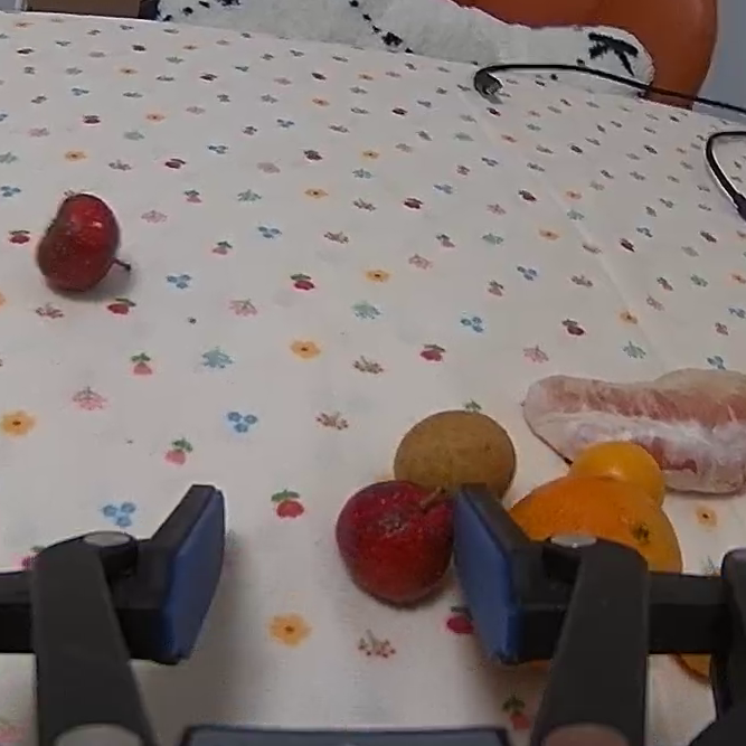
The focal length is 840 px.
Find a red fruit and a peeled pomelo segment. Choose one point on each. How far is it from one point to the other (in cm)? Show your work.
Red fruit: pixel (393, 530), depth ≈ 15.8 cm
Peeled pomelo segment: pixel (716, 430), depth ≈ 20.3 cm
Gap across the image ≈ 8.9 cm
Depth gap = 20.3 − 15.8 = 4.5 cm
Distance = √(gap across the image² + depth gap²) = √(8.9² + 4.5²) = 10.0 cm
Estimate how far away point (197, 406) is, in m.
0.200
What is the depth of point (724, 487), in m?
0.205
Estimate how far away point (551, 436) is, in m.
0.211
